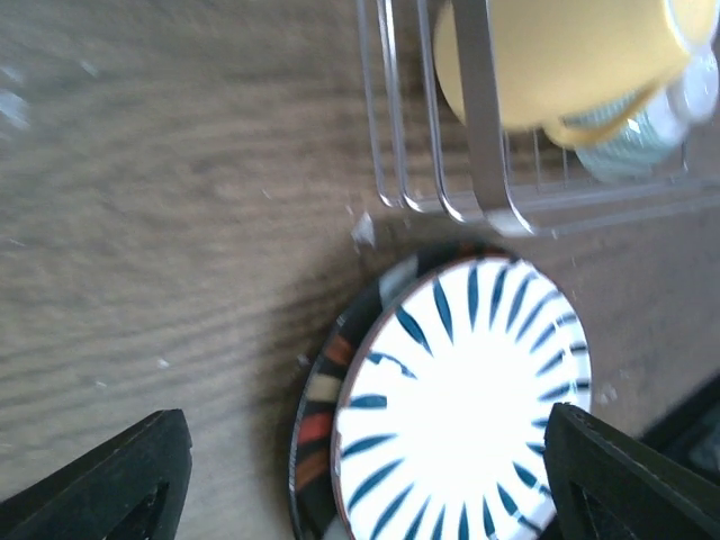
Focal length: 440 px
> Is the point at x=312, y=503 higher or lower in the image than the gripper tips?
Lower.
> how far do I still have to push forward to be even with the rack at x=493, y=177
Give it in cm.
Approximately 7.2 cm.
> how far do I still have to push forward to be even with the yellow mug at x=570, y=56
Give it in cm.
Approximately 13.4 cm.
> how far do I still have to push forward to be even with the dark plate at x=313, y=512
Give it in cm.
Approximately 7.1 cm.
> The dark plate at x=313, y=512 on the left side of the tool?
Yes.
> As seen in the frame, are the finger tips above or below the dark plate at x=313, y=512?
Above.
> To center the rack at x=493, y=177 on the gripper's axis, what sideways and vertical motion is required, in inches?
1.6 in right, 1.6 in up.
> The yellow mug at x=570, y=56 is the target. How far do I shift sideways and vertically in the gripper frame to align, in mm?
86 mm right, 77 mm up.
